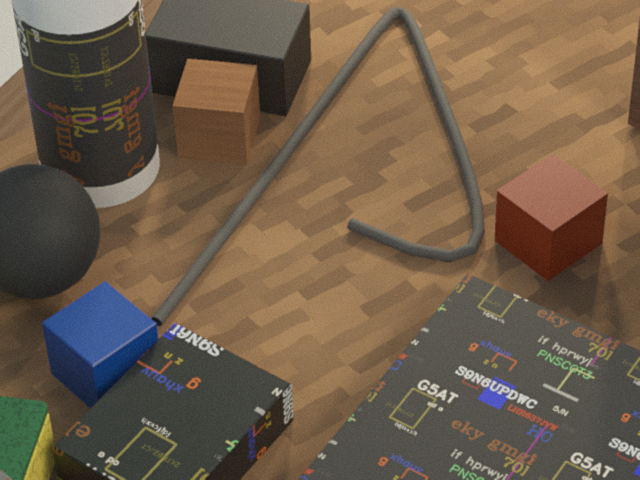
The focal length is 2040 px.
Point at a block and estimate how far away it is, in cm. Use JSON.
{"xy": [216, 111], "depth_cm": 105.9}
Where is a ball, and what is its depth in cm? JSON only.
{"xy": [44, 231], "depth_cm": 97.4}
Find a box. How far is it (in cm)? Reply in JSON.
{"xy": [233, 40], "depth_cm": 109.1}
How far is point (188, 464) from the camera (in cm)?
90.9
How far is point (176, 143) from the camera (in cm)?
109.7
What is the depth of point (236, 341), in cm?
99.7
